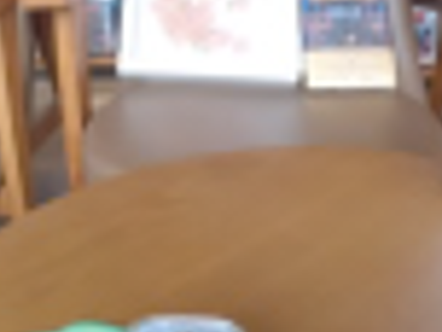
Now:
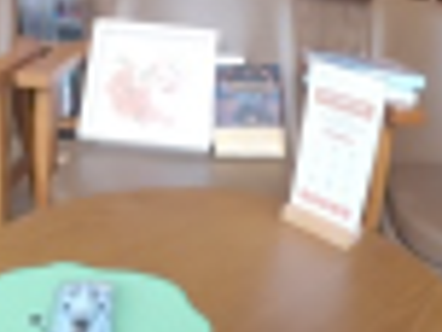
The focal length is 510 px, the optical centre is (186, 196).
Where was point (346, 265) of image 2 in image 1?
out of view
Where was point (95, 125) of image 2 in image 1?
[141, 55]
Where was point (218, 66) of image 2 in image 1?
out of view
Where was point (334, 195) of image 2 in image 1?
out of view
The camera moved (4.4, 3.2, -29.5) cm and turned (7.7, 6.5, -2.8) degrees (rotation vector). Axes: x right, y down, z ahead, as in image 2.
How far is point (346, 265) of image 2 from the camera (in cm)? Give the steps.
Same point in image 1: out of view, so can't triangulate
Estimated depth ≈ 60.1 cm
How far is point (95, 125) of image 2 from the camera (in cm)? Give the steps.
Same point in image 1: (141, 55)
Lens distortion: small
Corrected for the turn = (141, 55) rotated by (-7.7, -6.5, 2.8) degrees = (89, 122)
Parallax in x = 89 - 95 = -6 px, too small to triangulate
Estimated depth ≈ 113.4 cm
